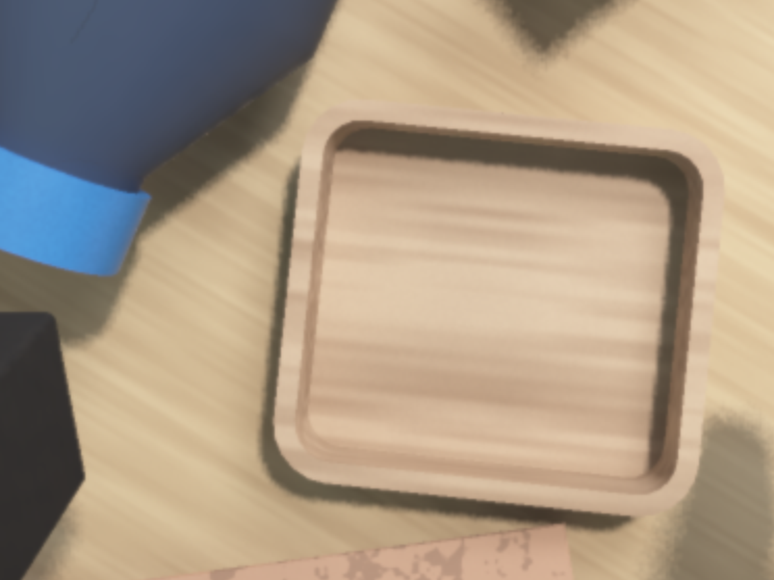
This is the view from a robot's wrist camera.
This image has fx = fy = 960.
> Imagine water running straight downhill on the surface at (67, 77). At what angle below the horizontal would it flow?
33 deg
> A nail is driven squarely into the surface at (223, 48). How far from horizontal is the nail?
29 deg
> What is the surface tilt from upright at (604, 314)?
90 deg
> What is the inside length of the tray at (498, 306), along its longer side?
65 mm
